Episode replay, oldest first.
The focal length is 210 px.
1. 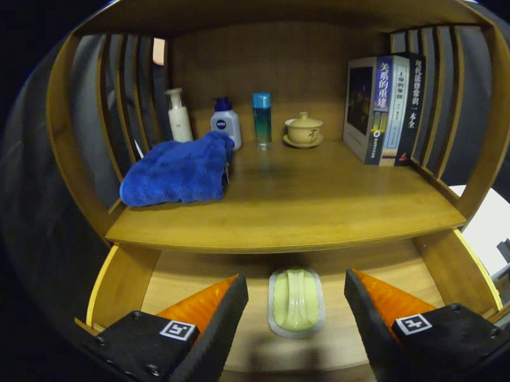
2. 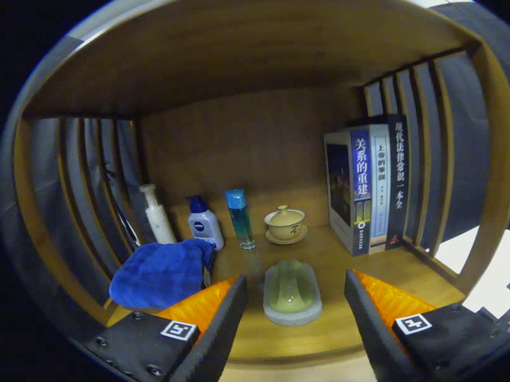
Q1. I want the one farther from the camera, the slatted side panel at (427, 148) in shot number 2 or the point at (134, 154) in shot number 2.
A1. The point at (134, 154) in shot number 2

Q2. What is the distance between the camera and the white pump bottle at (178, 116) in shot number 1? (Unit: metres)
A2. About 0.409 meters

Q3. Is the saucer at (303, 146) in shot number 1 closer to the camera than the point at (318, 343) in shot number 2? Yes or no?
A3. No

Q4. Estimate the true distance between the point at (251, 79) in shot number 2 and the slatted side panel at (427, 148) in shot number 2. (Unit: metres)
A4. About 0.320 meters

